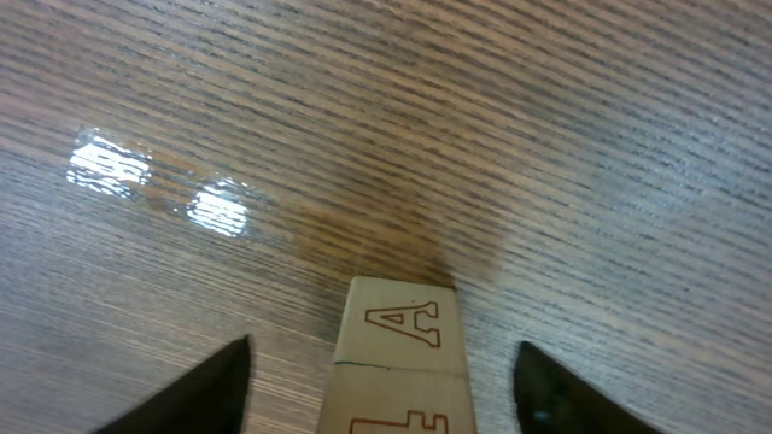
Q1. distance gripper fingertips→the top block near (401,327)? A rough figure will do. Reply in plain English.
A1. Roughly 1cm.

